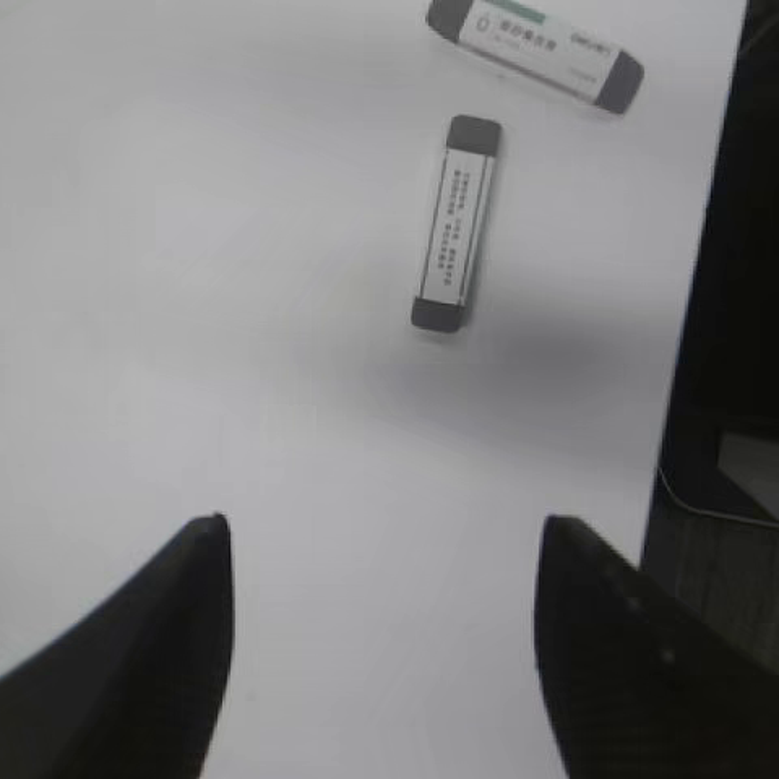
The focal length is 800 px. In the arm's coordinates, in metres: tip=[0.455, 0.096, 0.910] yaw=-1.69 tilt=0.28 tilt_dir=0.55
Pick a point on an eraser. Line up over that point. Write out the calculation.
Eraser: pixel (473, 138)
Going straight down, the gripper lands at: (450, 409)
Offset right in the image ~ 0.005 m
Offset up in the image ~ 0.083 m
Image right, in the arm's axes = (cos(yaw), sin(yaw)) = (cos(-1.69), sin(-1.69)) = (-0.119, -0.993)
Image up, in the arm's axes = (-sin(yaw), cos(yaw)) = (0.993, -0.119)
Move = offset right * image right + offset up * image up = 0.005 * (-0.119, -0.993) + 0.083 * (0.993, -0.119) = (0.082, -0.015) m
New position = tip + move = (0.455, 0.096) + (0.082, -0.015) = (0.537, 0.081) m
Length of the move = sqrt(0.082**2 + (-0.015)**2) = 0.083 m
Lined up before the move (within 0.02 m)? 0.083 >= 0.02, so no
